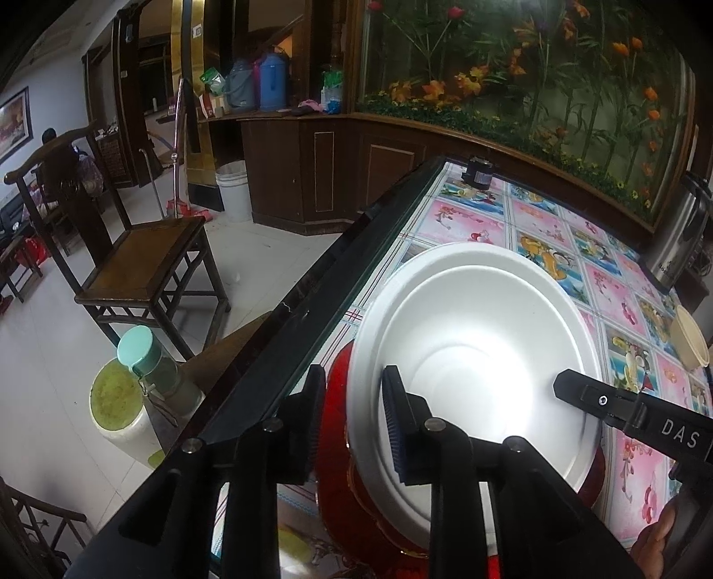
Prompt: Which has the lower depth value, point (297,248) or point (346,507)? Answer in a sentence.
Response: It's point (346,507).

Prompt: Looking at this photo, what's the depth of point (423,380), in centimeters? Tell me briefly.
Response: About 15cm.

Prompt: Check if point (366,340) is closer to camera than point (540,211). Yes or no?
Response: Yes

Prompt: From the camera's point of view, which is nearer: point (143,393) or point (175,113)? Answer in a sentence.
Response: Point (143,393) is in front.

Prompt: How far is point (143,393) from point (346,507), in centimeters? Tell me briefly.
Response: 32cm

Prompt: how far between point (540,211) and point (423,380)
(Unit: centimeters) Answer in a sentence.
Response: I get 52cm.

